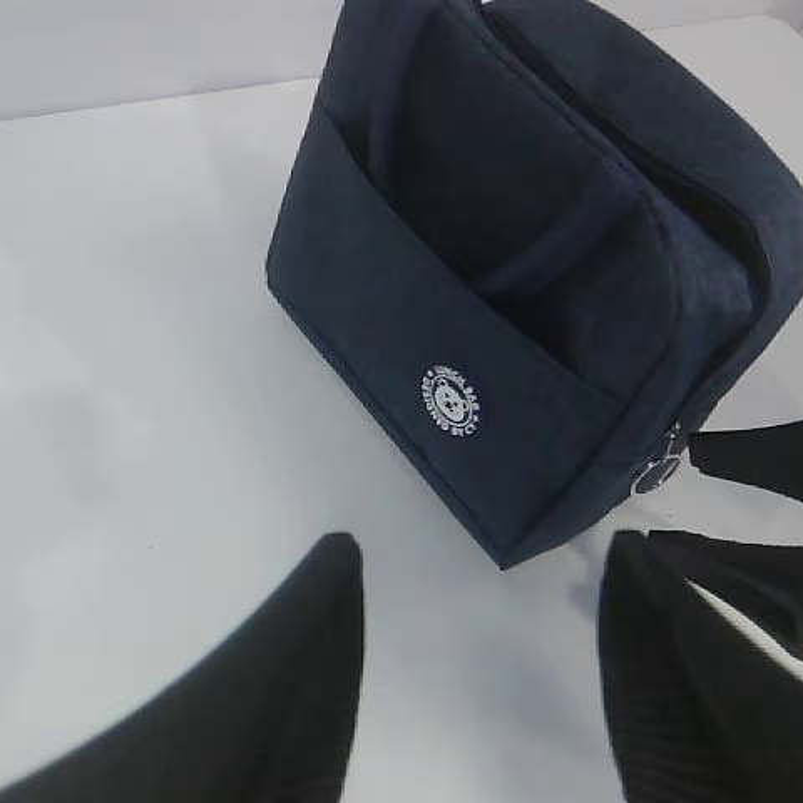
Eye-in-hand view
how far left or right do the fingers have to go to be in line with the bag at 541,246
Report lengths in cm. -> Right by 2.3 centimetres
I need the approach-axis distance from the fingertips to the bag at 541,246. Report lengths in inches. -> Approx. 7.8 inches
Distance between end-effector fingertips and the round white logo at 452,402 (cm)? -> Approx. 24.5 centimetres
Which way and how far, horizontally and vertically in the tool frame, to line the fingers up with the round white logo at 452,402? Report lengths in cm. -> Left by 1.1 centimetres and down by 7.0 centimetres
